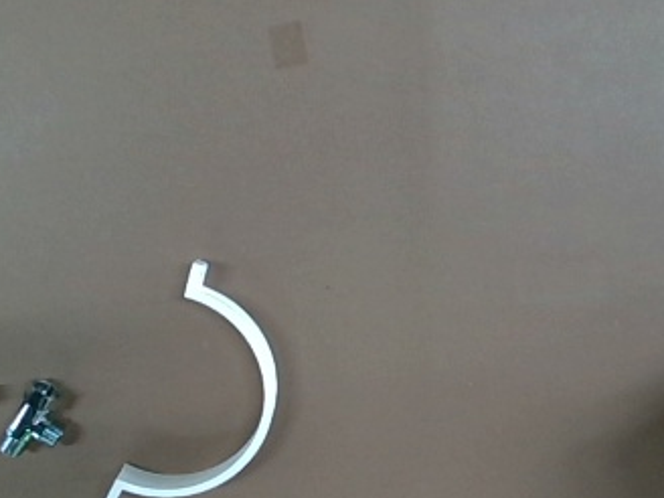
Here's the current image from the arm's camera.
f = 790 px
the spot at column 140, row 25 distance from lens	56.0 centimeters
point-to-point distance the spot at column 33, row 96–the spot at column 140, row 25	9.1 centimeters
the spot at column 243, row 264 camera depth	57.7 centimeters
the spot at column 375, row 100 camera depth	56.2 centimeters
the spot at column 466, row 468 distance to camera	58.9 centimeters
